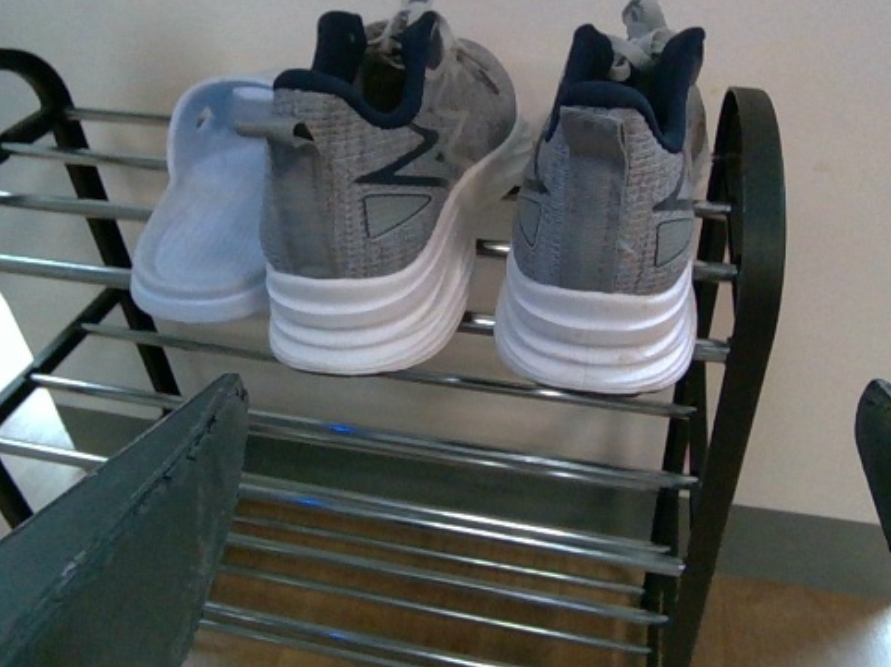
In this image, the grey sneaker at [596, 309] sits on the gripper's right.
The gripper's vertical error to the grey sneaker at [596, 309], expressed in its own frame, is 97 mm down.
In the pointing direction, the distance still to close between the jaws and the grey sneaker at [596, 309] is 155 mm.
